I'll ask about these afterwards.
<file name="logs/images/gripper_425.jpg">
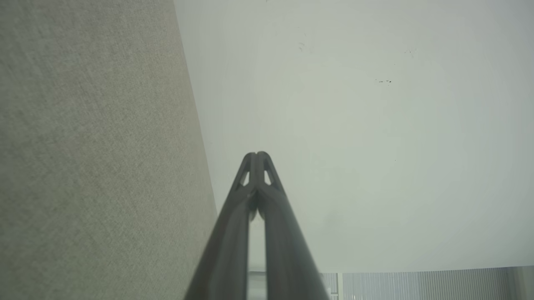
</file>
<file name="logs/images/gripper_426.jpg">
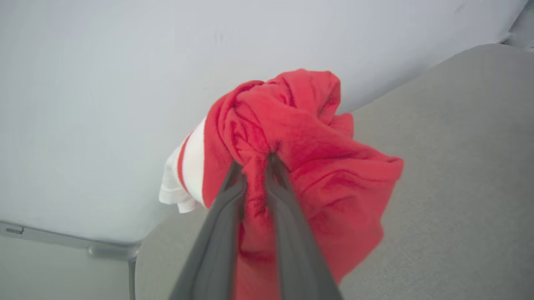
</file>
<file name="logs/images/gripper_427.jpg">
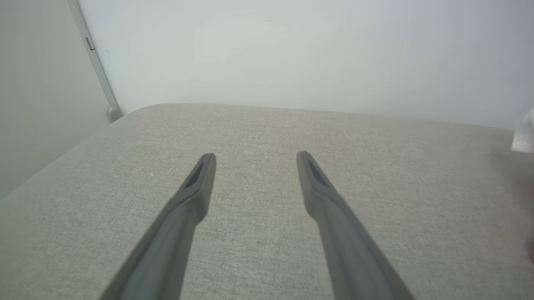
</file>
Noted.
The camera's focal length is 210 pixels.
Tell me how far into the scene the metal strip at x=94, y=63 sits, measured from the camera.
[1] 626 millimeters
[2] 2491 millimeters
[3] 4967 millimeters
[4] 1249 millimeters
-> 1
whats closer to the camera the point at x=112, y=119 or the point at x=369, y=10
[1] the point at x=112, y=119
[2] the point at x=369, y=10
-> 2
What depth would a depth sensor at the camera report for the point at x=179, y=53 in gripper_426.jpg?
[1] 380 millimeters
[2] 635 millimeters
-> 1
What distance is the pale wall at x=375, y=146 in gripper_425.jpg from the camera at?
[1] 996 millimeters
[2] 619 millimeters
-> 2
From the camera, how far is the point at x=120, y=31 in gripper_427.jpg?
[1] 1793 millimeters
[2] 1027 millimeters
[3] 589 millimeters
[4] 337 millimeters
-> 3
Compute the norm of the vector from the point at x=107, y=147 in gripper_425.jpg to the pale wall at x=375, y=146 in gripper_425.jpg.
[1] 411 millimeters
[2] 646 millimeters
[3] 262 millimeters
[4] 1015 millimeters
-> 2
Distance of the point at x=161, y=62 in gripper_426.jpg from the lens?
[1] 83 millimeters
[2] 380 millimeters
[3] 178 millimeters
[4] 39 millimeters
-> 2
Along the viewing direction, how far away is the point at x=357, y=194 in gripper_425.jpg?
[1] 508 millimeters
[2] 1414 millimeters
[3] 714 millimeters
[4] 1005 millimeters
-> 3
